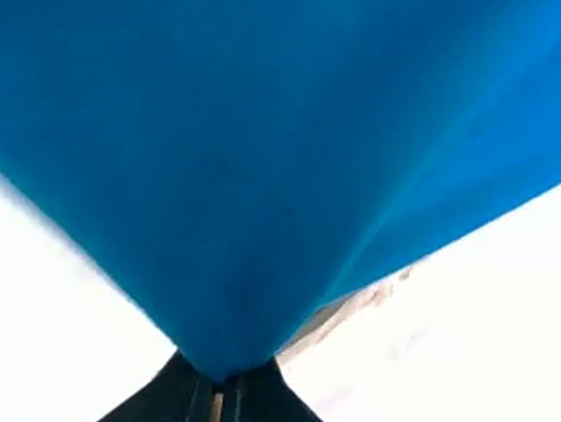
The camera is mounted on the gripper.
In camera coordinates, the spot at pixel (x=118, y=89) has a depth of 12.9 centimetres.
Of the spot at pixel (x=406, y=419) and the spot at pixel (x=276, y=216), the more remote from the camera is the spot at pixel (x=406, y=419).
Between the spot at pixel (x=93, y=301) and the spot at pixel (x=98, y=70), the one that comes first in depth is the spot at pixel (x=98, y=70).
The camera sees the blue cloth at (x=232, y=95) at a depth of 13.6 centimetres.
